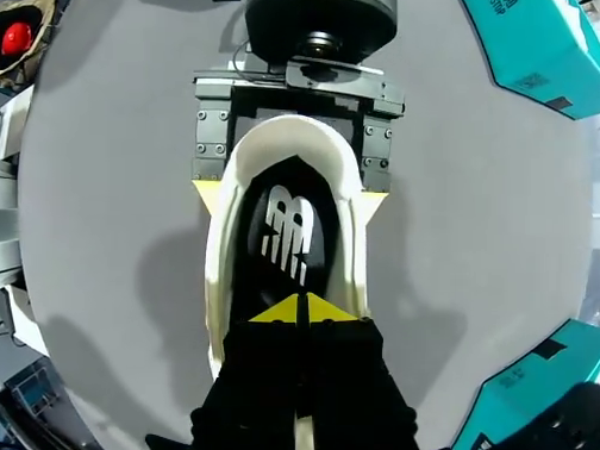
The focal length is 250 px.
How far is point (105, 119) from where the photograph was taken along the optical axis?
0.575ft

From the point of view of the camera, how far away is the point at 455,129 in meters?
0.20

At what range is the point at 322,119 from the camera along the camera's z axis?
194mm

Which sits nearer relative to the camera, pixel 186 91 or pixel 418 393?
pixel 186 91

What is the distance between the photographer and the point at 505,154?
0.21 meters

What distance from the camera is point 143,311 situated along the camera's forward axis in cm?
19.2

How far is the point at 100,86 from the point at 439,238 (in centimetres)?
37.5

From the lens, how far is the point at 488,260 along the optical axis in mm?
217

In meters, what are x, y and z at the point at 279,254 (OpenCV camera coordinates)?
(-0.013, 0.018, 0.156)

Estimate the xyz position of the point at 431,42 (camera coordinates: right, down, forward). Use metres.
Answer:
(0.146, -0.197, 0.195)

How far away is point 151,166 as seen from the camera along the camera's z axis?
0.604ft

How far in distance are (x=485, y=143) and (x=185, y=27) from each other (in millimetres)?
336

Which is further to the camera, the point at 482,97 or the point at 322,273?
the point at 482,97

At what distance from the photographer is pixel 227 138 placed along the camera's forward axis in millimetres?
144

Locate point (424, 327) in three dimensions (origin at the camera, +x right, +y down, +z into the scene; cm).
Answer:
(12.2, 10.4, 21.4)

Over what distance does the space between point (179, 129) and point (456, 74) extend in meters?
0.29

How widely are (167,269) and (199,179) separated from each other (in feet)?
0.32

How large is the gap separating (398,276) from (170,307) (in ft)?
0.66

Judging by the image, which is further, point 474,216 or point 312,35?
point 474,216

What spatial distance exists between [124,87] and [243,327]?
0.797ft

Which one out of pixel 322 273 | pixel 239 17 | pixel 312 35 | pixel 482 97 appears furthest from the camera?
pixel 482 97

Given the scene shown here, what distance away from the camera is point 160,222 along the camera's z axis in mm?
188

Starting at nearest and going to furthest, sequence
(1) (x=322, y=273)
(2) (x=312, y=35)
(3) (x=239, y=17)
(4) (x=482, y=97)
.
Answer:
(2) (x=312, y=35), (1) (x=322, y=273), (3) (x=239, y=17), (4) (x=482, y=97)
